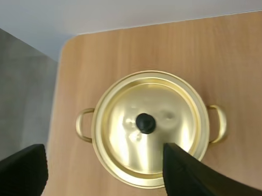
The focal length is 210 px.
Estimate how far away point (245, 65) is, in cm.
34.9
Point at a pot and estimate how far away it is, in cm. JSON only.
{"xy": [145, 126], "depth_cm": 28.0}
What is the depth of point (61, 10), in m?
0.394
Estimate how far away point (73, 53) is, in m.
0.475
